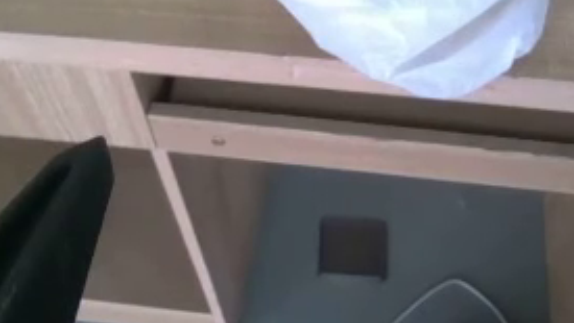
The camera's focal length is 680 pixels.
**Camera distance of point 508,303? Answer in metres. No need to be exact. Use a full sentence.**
Point 508,303 is at a depth of 1.07 metres.

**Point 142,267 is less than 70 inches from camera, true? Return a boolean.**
true

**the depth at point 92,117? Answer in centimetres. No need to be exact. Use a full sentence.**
From the lens, point 92,117 is about 57 centimetres away.

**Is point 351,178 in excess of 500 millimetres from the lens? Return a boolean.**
true

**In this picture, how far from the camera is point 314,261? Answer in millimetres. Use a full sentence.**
In camera coordinates, point 314,261 has a depth of 1134 millimetres.

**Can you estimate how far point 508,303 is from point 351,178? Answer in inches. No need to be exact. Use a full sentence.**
Taking depth into account, point 351,178 and point 508,303 are 13 inches apart.

